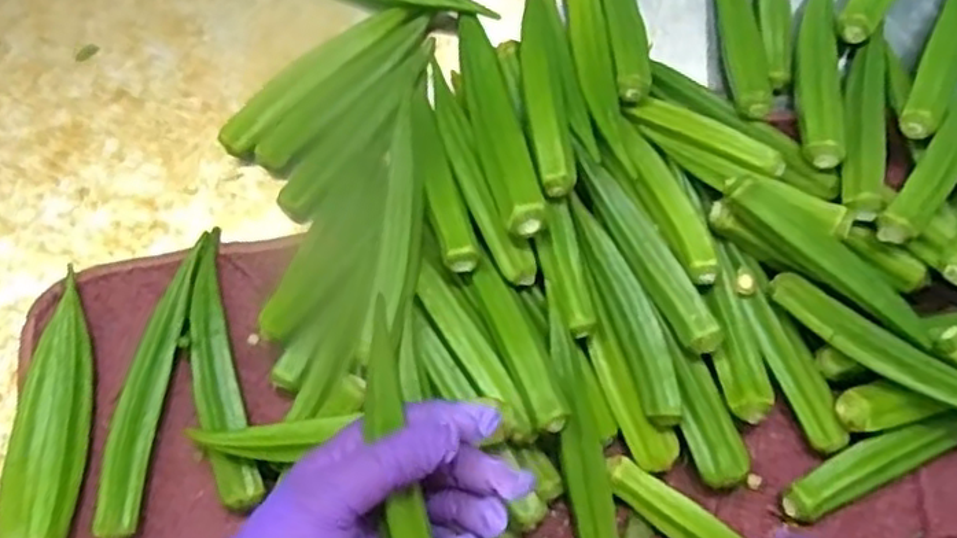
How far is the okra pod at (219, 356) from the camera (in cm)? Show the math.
Edge pixels: (199, 245), (249, 512)
Real size ≈ 14.9 cm
Size in pixels = √((249 − 199)² + (512 − 245)²) = 272 px
Focal length ≈ 830 px
Distance from the camera = focal length × real size / size in pixels = 830 × 14.9 / 272 = 45.5 cm
